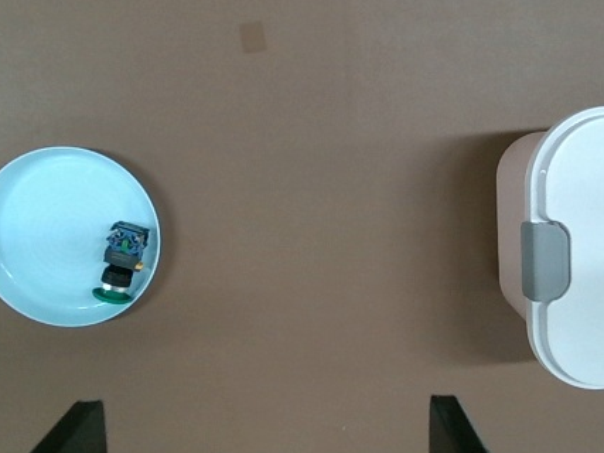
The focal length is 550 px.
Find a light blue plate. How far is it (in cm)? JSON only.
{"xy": [48, 211], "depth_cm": 56.2}
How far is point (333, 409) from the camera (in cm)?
60.8
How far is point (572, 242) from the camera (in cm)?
44.1
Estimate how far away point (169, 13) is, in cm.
54.8
